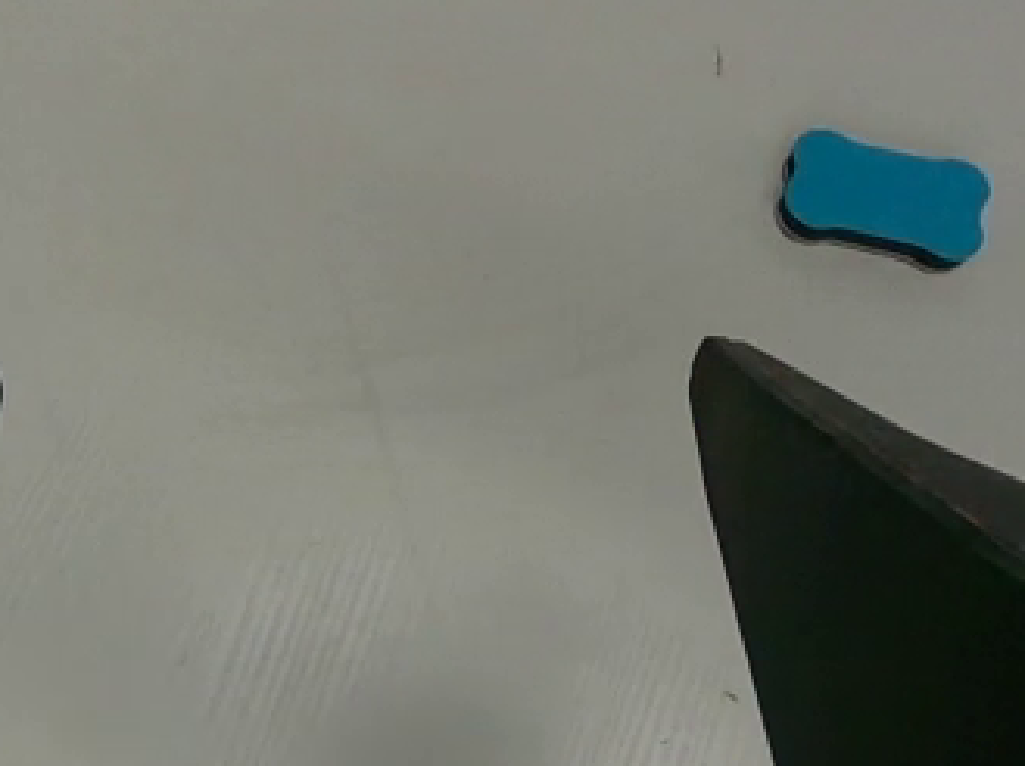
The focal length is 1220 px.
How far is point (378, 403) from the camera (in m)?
0.455
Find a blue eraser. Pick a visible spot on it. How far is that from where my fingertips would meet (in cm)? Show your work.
Where the fingertips would meet: pixel (338, 372), depth: about 14.9 cm
Blue eraser: pixel (901, 203), depth: about 44.9 cm
Forward = object depth - fingertip depth = 44.9 - 14.9 = 30.0 cm
Right of the fingertips: about 20.6 cm
Down from the fingertips: about -2.7 cm
Straight-line distance = sqrt(forward^2 + right^2 + down^2) = sqrt(30.0^2 + 20.6^2 + (-2.7)^2) = 36.5 cm
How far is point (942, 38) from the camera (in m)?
0.488
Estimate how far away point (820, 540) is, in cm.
11.1
